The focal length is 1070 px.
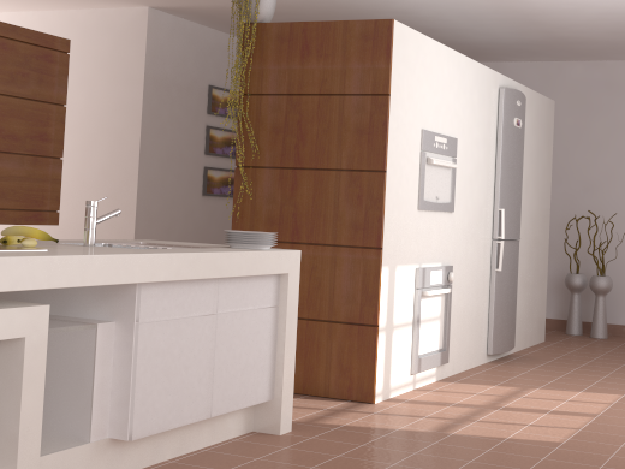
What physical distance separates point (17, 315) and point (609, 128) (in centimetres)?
747

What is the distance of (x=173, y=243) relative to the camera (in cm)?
478

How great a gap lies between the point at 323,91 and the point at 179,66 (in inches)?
129

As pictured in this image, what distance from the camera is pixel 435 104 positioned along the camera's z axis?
20.2ft

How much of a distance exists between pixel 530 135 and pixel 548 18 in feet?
2.99

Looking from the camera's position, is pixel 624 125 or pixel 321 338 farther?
pixel 624 125

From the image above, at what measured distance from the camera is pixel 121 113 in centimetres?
834

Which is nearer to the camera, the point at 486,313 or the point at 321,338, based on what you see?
the point at 321,338

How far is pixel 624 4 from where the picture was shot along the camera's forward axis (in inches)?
281

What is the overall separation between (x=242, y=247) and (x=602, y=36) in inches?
194

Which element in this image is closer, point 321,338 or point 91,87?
point 321,338

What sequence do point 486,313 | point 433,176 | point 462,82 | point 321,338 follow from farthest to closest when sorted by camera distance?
point 486,313 → point 462,82 → point 433,176 → point 321,338

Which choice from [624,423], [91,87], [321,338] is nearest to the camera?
[624,423]

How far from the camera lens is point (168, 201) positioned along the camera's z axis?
8.67 m

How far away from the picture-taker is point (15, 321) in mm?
3184

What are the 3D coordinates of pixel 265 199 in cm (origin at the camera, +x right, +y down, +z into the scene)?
(-26, -20, 583)

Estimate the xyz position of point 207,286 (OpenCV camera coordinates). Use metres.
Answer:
(-0.40, 0.20, 4.14)

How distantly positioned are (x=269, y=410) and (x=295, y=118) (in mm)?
1742

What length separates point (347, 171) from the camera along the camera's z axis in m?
5.61

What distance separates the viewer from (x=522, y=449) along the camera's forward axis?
4.63 meters

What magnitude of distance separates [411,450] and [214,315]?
103 centimetres

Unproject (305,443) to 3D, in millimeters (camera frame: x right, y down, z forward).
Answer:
(-26, 873, 4554)

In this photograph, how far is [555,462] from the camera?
173 inches
